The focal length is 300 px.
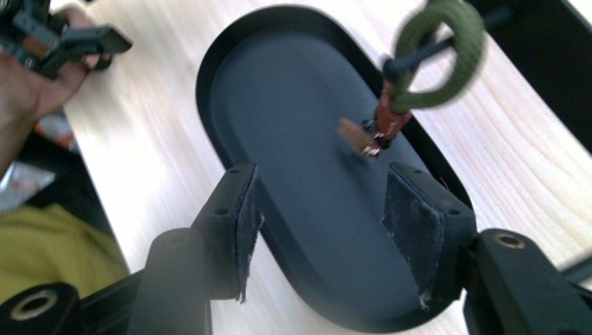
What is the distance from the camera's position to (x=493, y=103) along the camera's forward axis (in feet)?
0.874

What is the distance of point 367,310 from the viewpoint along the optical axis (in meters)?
0.252

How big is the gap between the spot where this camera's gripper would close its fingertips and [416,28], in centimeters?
9.2

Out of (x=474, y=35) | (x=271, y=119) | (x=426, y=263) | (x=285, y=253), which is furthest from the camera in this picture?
(x=271, y=119)

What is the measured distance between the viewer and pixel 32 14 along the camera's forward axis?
21.5 cm

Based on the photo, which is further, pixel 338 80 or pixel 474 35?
pixel 338 80

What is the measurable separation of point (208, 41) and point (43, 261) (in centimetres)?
29.8

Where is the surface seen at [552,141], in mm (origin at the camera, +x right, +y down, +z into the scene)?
(218, -22, 255)

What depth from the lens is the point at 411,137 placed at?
26.4 cm

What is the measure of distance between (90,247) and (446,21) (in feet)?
1.291

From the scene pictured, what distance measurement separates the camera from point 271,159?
0.282 m

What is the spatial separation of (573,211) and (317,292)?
0.719 ft

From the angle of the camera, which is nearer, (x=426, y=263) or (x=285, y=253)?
(x=426, y=263)

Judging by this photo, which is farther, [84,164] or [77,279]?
[84,164]

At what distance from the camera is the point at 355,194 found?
0.876 ft

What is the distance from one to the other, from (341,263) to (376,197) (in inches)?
2.52

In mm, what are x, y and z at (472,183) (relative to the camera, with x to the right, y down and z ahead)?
(152, 14, 259)

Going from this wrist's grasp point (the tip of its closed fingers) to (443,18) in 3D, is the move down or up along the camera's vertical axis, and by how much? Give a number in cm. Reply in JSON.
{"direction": "up", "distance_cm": 7.0}

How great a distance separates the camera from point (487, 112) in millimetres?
266

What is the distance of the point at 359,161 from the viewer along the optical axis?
0.889 ft

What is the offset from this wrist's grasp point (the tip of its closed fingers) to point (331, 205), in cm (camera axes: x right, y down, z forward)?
(2.3, 2.8, 15.6)

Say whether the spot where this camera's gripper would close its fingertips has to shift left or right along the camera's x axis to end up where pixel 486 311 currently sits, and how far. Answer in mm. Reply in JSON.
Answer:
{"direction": "right", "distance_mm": 32}

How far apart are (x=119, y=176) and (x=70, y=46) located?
128 mm

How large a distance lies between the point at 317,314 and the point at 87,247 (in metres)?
0.267

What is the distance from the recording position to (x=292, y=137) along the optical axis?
0.282 m

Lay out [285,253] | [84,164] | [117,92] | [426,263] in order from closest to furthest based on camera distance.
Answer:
[426,263], [285,253], [117,92], [84,164]

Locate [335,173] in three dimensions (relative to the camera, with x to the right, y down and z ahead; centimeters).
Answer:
(3.6, 0.6, 27.2)
